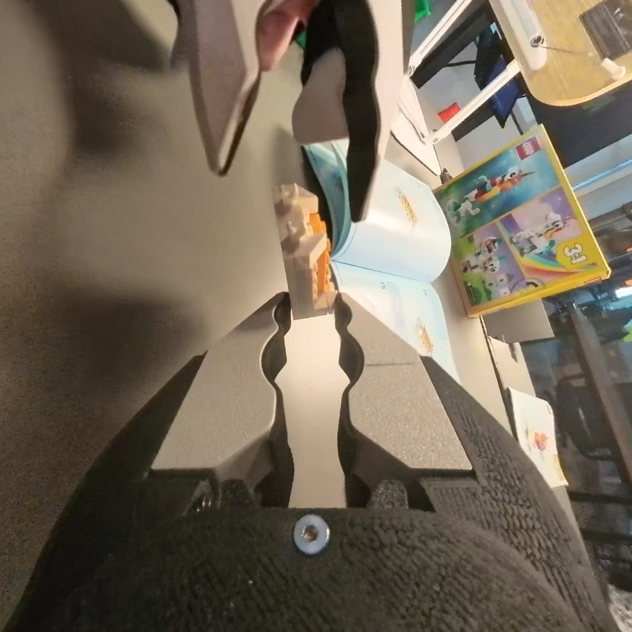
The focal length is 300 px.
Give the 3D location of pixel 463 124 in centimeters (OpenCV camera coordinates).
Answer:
(77.9, -100.7, 164.2)

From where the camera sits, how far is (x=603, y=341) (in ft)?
14.426

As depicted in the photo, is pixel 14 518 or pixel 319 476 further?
pixel 319 476

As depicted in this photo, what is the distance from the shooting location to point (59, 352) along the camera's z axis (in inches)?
4.21

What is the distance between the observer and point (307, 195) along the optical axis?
111mm

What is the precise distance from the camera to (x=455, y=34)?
129.9 cm

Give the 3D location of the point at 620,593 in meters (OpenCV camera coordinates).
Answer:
(0.391, 0.357, 0.383)

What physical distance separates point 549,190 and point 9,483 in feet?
1.593

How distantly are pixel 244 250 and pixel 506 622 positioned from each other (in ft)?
0.576

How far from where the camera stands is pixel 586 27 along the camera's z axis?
1.141ft

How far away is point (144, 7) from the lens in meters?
0.189

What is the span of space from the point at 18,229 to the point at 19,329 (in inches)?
1.49

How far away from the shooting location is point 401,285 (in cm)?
29.3

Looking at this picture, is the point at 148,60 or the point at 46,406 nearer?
the point at 46,406

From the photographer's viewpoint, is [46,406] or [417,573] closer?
[417,573]

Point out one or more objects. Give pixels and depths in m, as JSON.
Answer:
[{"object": "assembly", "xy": [306, 253], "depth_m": 0.102}, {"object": "yellow-edged set box", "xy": [516, 228], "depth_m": 0.373}]

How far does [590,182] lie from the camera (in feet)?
13.097

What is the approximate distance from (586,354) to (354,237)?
2.397m
